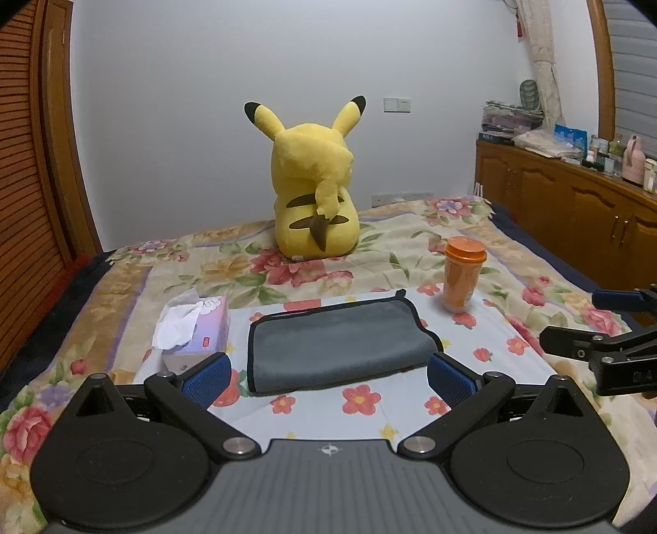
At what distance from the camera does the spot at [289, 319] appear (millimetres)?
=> 559
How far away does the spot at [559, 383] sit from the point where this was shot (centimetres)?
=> 7.6
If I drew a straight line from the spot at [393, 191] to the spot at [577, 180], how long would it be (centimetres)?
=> 112.8
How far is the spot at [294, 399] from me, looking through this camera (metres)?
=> 0.406
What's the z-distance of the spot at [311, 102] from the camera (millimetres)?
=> 1482
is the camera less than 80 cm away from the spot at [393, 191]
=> nope
